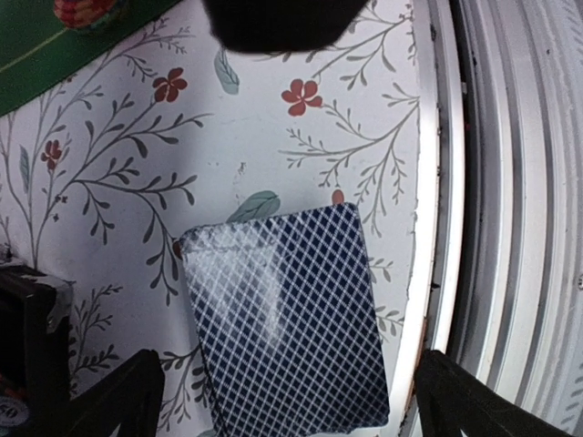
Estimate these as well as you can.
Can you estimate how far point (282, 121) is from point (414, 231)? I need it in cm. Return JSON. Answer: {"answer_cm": 7.6}
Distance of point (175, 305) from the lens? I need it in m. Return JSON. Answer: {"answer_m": 0.126}
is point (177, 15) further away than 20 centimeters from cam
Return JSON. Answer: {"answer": false}
